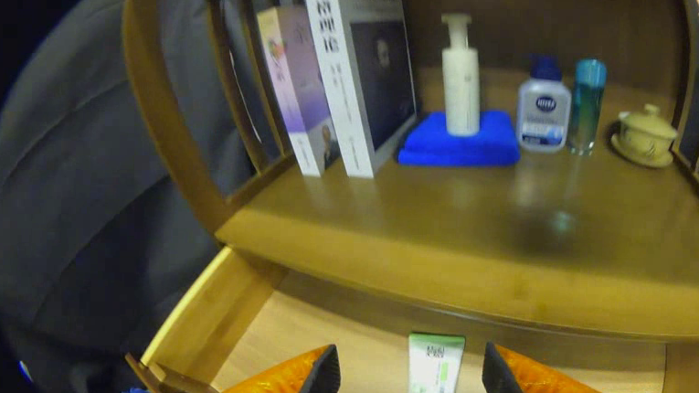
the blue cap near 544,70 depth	250mm
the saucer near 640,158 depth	232mm
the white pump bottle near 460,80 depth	316mm
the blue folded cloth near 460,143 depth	314mm
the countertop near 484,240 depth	214mm
